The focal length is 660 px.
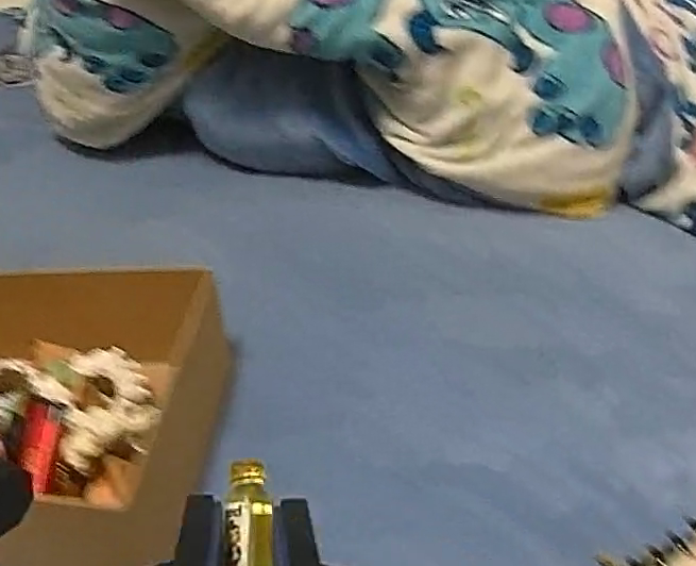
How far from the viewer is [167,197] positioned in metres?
0.644

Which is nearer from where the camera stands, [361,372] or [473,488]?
[473,488]

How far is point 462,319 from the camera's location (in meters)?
0.463

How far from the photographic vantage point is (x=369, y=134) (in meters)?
0.610

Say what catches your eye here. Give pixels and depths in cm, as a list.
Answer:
- little yellow bottle (249, 542): 11.5 cm

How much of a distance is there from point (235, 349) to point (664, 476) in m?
0.293

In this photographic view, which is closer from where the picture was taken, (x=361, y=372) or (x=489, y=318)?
(x=361, y=372)

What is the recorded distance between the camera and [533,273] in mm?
509

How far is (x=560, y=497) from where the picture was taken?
1.094 ft

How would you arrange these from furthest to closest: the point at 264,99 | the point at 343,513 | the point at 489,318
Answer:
the point at 264,99
the point at 489,318
the point at 343,513

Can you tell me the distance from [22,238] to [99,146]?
0.587 feet

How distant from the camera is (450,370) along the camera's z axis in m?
0.420

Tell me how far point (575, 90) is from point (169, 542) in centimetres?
47.3

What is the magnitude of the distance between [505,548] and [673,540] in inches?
3.45

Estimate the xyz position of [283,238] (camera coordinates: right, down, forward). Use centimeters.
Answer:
(-5.6, -3.8, 56.4)

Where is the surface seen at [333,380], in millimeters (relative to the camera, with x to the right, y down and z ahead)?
(-9, 62, 416)

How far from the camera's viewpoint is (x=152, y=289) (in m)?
0.394

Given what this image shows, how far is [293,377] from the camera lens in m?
0.419
